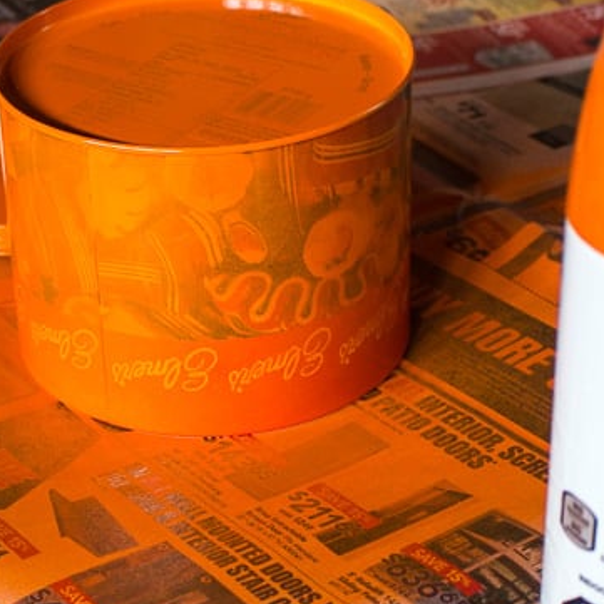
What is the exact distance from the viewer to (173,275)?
639 millimetres

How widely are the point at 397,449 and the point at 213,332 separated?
10 centimetres

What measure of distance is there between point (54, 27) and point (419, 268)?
227 millimetres

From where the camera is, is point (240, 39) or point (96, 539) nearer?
point (96, 539)

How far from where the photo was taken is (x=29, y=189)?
0.65 metres

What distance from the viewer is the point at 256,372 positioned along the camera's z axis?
669mm

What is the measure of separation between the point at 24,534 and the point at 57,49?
24cm

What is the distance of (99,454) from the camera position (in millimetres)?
680

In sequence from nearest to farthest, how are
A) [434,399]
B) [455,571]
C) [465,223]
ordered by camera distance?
[455,571] < [434,399] < [465,223]

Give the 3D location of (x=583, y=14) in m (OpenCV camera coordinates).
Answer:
(0.20, -0.21, 1.06)

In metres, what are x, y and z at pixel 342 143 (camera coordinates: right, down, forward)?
(0.02, -0.07, 0.63)

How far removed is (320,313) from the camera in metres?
0.67

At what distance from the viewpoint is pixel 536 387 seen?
0.71 m

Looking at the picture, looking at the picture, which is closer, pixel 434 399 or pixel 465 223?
pixel 434 399

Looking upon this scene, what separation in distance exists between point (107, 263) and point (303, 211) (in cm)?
9

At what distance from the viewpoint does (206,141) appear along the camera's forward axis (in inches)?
25.3

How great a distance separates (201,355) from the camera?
659mm

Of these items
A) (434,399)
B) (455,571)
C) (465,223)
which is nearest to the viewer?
(455,571)

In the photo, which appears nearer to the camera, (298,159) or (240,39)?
(298,159)

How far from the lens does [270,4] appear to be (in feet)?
2.52

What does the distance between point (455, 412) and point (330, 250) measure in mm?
106

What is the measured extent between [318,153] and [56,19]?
19cm

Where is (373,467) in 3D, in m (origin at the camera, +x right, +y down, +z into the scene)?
(0.03, 0.07, 0.66)
